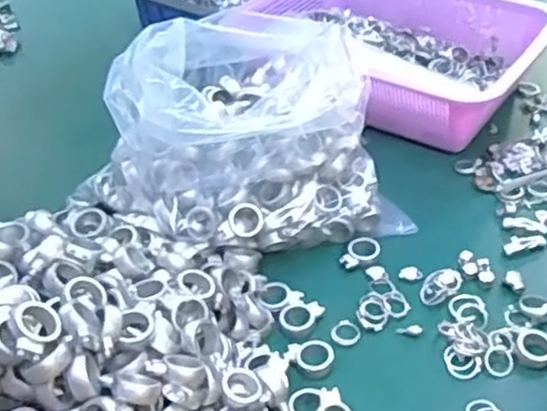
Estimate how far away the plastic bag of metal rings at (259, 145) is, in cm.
56.6
